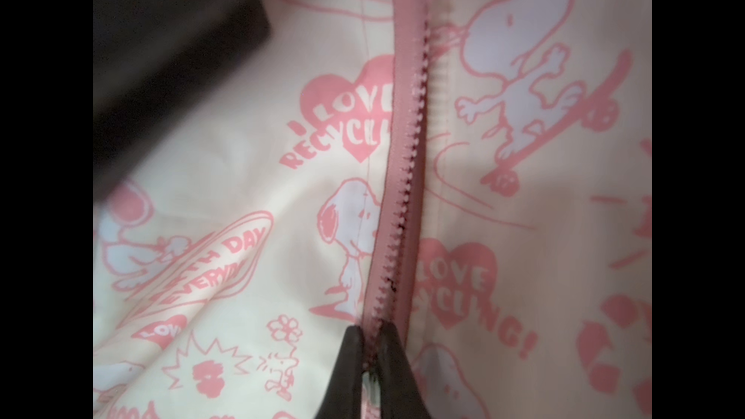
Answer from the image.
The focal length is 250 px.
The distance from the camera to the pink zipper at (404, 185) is 3.8 inches.
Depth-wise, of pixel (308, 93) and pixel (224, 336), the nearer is pixel (308, 93).
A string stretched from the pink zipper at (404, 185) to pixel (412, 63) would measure 1.6 inches.
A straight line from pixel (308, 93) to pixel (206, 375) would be 5.1 inches long.
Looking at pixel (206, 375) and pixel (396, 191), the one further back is pixel (206, 375).
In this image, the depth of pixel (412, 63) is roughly 3.3 inches.
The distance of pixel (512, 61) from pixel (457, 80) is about 0.7 inches.
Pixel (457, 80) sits 3.4 inches from the camera.
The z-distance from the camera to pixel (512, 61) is 3.2 inches.
